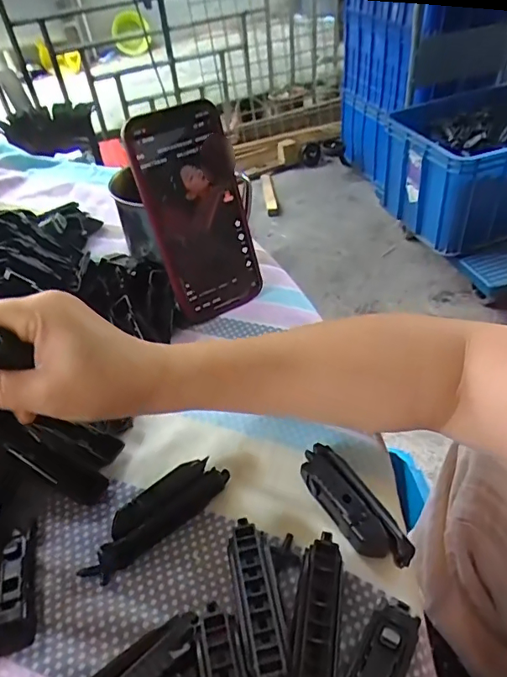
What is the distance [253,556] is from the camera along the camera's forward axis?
25.7 cm

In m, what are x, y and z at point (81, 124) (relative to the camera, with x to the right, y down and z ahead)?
(-0.773, -0.962, 2.261)

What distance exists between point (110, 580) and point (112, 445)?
84mm

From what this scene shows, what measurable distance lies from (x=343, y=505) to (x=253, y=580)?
0.203 feet

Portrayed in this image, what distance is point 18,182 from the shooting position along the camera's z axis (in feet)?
2.142

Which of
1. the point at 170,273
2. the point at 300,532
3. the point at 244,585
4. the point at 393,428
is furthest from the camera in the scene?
the point at 170,273

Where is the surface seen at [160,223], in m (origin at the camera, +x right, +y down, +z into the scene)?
(-0.071, -0.089, 0.387)

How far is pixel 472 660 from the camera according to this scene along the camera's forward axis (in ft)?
1.826

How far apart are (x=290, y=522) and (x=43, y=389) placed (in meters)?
0.153

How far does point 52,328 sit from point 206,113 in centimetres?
21.8

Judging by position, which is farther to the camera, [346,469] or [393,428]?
[393,428]

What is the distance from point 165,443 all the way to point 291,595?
12.4 cm

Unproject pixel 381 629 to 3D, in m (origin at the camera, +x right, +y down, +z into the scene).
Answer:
(0.058, 0.131, 0.226)

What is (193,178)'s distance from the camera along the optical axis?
0.388 metres

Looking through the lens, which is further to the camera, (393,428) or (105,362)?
(393,428)

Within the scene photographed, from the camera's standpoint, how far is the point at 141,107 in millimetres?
2526

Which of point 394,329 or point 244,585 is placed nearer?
point 244,585

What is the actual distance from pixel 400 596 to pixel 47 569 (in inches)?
7.50

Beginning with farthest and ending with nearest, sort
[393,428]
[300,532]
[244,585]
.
[393,428], [300,532], [244,585]

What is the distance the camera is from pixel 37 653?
246mm

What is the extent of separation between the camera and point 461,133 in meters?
1.710

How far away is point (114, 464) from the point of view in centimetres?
32.1

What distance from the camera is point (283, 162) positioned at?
2.534 metres
